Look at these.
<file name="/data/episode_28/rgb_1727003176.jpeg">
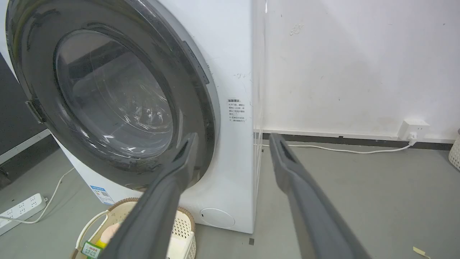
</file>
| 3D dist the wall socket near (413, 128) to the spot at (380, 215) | 444 millimetres |
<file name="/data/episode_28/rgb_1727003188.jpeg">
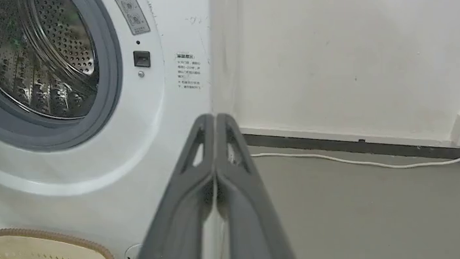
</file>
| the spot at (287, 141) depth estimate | 1036 millimetres |
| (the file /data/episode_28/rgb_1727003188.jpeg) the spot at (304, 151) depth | 1049 millimetres |
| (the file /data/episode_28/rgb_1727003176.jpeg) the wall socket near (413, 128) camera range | 734 millimetres |
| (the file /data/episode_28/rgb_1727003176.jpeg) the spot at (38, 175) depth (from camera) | 915 millimetres |
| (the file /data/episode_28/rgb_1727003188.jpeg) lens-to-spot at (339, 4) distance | 824 millimetres |
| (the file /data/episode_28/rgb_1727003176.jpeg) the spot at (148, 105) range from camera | 423 millimetres |
